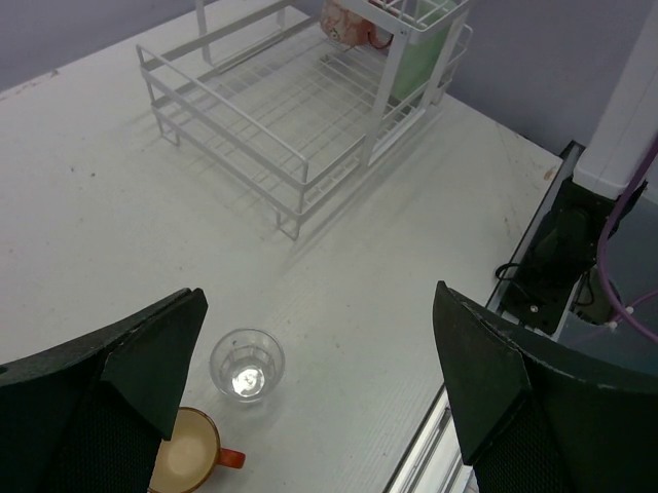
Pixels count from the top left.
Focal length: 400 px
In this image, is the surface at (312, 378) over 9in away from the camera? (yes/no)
yes

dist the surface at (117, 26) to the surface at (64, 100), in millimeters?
201mm

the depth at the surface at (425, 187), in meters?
0.589m

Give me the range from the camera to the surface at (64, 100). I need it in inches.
22.1in

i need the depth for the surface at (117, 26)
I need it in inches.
26.5in

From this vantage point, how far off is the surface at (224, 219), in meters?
0.502m

